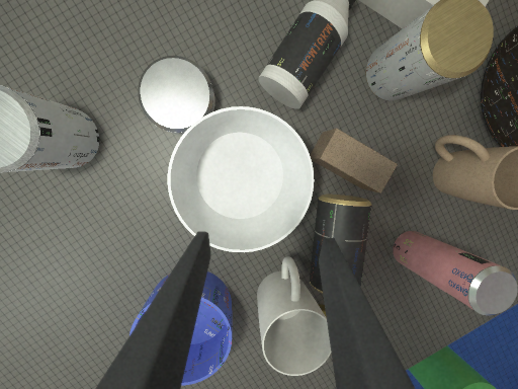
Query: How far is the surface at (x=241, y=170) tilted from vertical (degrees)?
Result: 90
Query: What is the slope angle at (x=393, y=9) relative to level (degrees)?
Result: 90
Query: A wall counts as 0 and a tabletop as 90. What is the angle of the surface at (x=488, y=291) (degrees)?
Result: 90
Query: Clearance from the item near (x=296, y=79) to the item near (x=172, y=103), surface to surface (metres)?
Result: 0.055
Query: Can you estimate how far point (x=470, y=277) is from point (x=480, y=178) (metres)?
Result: 0.116
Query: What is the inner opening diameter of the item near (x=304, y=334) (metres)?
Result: 0.076
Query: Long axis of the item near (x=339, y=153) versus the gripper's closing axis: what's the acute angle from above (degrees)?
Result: 26
